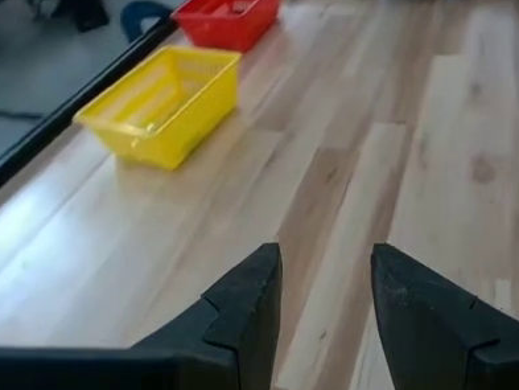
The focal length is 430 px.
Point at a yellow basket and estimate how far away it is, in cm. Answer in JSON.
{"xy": [161, 90], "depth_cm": 51.4}
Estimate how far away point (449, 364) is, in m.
0.07
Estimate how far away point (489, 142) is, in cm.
39.7
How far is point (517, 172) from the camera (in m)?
0.36
